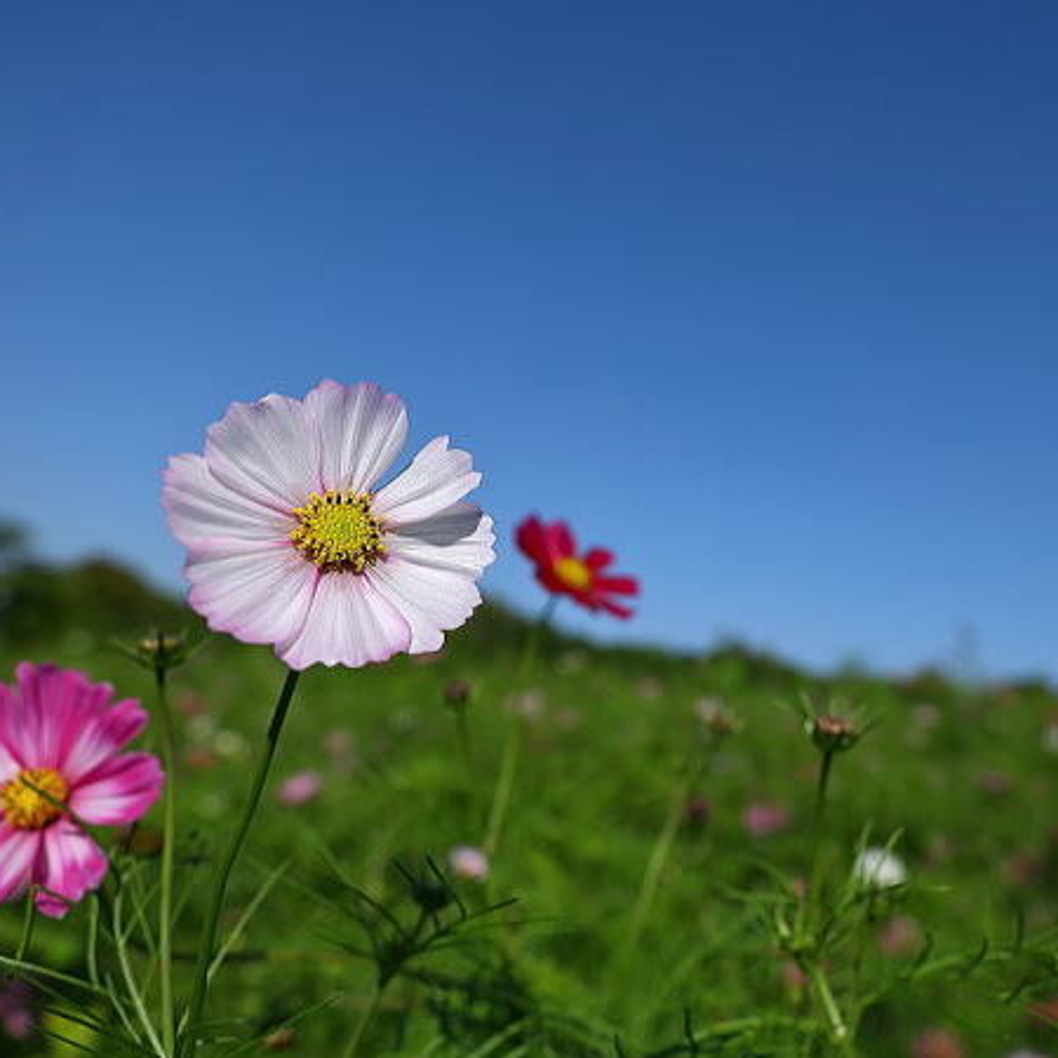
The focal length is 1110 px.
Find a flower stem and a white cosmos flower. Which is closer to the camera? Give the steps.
Flower stem: pixel (217, 904), depth ~ 21.5 cm
White cosmos flower: pixel (327, 527), depth ~ 26.7 cm
Depths: 21.5 < 26.7
Answer: flower stem
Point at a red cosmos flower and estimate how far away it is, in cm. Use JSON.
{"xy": [574, 567], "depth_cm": 50.9}
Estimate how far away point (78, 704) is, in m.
0.306
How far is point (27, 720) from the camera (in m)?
0.304
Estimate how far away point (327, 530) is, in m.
0.267
